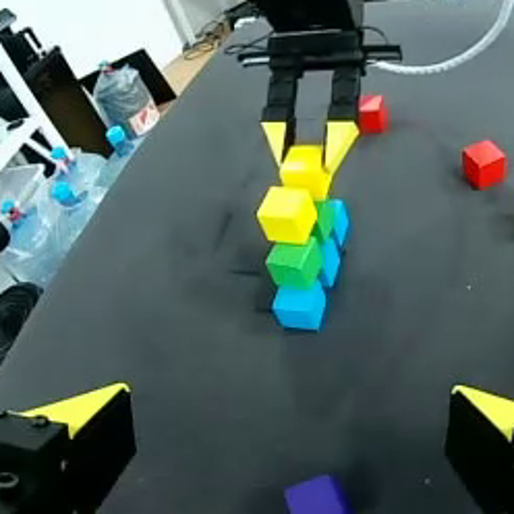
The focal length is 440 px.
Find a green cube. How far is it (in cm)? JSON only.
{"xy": [293, 264], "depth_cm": 31.1}
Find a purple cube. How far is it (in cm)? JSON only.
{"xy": [316, 502], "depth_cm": 22.2}
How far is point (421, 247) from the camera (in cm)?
35.9
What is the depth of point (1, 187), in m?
1.570
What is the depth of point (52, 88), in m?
1.678
